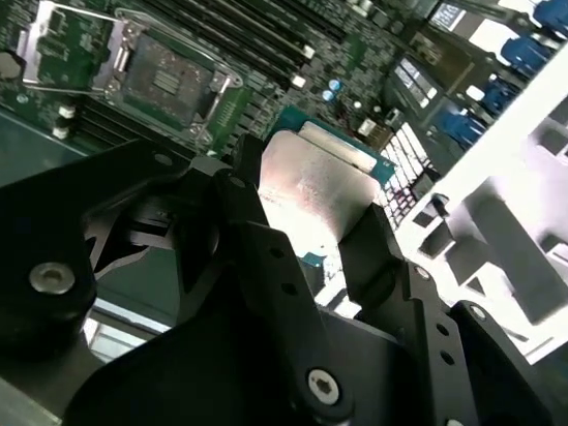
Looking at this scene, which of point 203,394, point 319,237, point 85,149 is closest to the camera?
point 203,394

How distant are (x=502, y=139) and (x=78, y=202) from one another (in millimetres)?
170

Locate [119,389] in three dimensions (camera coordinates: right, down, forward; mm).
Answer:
(-23, 25, 57)

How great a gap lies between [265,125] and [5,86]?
0.702 ft

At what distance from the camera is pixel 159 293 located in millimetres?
275

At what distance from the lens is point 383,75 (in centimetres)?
31.4

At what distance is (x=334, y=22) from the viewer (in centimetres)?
29.4

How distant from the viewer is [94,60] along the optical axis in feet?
1.03

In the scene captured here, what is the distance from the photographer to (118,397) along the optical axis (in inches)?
2.20

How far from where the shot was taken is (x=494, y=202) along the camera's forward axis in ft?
1.25

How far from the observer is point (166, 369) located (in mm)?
63

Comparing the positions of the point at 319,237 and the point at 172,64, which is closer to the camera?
the point at 319,237

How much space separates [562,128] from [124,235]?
369mm

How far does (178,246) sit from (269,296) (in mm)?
45

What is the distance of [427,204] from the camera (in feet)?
0.65

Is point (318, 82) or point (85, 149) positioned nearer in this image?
point (318, 82)

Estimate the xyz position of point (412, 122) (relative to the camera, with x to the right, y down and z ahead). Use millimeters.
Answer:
(87, -61, 279)

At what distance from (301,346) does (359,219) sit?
9.5cm

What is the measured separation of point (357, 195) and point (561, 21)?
0.420 ft

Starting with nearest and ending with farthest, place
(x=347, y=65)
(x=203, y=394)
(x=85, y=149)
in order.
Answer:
(x=203, y=394) < (x=347, y=65) < (x=85, y=149)

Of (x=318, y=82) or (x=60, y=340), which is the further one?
(x=318, y=82)

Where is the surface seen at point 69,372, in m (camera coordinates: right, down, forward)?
(-0.033, 0.025, 0.062)

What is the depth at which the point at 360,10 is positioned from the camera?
227 mm
